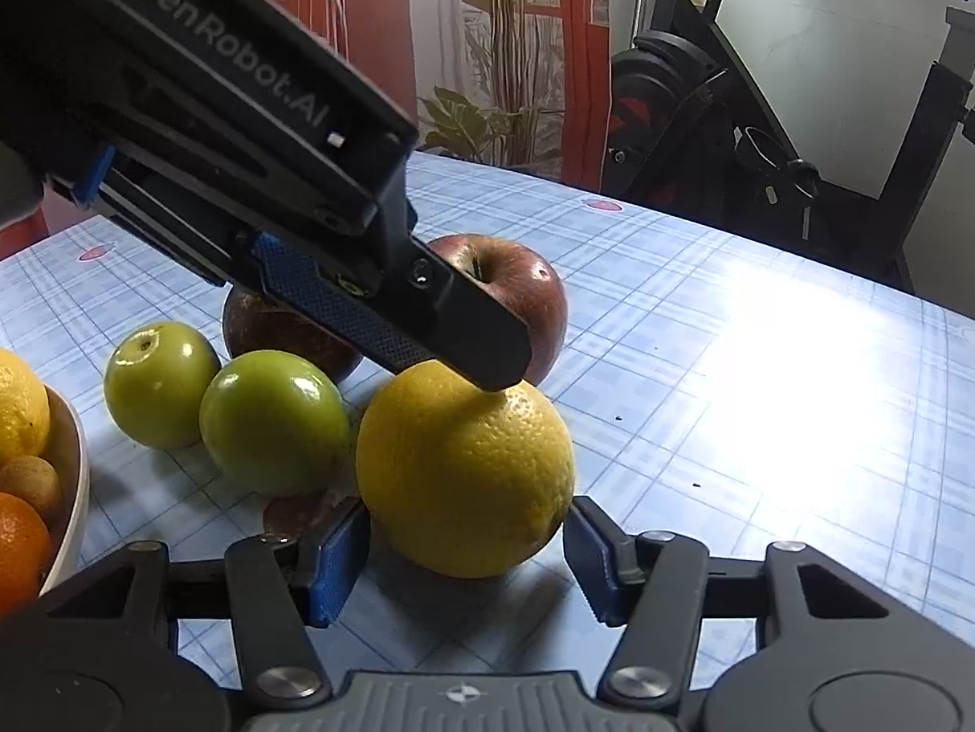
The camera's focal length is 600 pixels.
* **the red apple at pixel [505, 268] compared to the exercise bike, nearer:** The red apple
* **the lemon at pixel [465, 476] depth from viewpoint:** 12.1 cm
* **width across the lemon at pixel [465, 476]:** 4.9 cm
